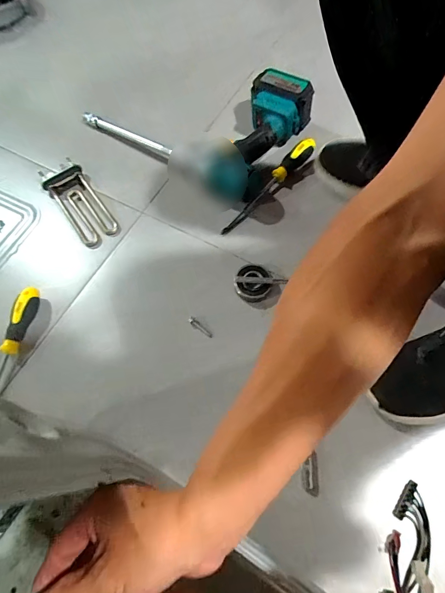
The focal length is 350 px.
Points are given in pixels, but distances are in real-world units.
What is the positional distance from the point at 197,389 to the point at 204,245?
0.758 ft

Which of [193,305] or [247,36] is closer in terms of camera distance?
[193,305]

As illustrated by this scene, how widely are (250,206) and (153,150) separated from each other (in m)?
0.214

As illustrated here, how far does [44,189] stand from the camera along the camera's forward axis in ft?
2.037

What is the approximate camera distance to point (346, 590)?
0.383 meters

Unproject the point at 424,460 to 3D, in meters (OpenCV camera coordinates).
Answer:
(0.255, 0.207, 0.440)

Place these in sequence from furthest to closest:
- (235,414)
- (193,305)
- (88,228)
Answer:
1. (88,228)
2. (193,305)
3. (235,414)

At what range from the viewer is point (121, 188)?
727mm

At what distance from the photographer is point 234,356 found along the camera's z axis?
0.511 m

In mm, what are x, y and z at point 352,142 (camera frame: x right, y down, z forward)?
(212, -251, 569)

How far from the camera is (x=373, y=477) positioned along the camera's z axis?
0.434 meters

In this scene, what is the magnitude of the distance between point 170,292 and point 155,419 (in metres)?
0.188

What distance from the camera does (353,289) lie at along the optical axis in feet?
0.652

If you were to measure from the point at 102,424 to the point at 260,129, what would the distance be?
0.527m

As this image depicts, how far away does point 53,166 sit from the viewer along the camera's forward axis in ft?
2.163

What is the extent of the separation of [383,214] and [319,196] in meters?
0.432

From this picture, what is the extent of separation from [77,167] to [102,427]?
1.464 ft

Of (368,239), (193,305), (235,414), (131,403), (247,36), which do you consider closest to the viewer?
(368,239)

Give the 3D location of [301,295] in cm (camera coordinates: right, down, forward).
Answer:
(4.8, 0.0, 21.3)

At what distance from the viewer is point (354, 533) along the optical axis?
0.409 m

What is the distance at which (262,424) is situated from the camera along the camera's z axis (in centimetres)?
20.8

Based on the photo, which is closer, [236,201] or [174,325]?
[174,325]
